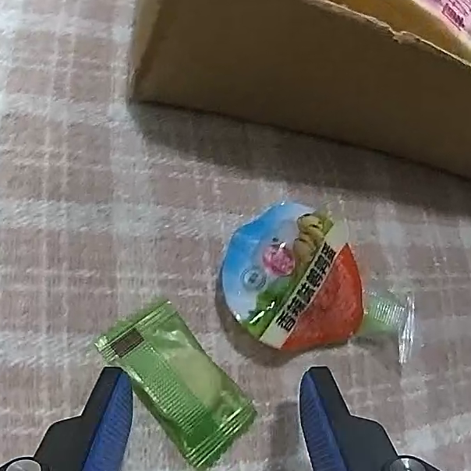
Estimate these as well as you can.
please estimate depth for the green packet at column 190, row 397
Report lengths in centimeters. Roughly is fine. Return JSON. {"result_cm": 13}
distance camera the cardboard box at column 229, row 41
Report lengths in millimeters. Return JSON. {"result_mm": 124}
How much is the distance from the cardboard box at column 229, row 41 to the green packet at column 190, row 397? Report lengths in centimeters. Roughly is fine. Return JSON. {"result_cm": 10}
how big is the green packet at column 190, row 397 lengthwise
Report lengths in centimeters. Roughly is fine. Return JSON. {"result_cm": 5}
